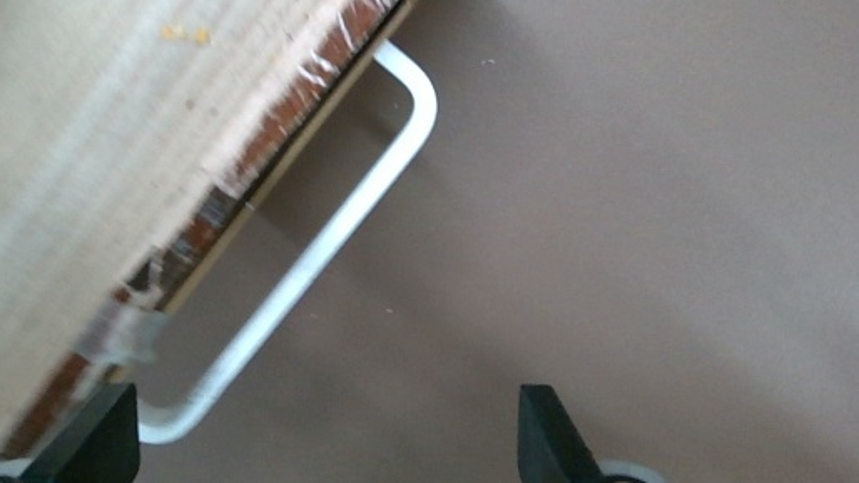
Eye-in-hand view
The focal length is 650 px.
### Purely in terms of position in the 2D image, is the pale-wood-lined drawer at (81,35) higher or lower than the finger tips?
higher

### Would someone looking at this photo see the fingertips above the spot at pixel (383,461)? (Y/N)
Y

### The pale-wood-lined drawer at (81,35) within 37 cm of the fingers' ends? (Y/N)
Y

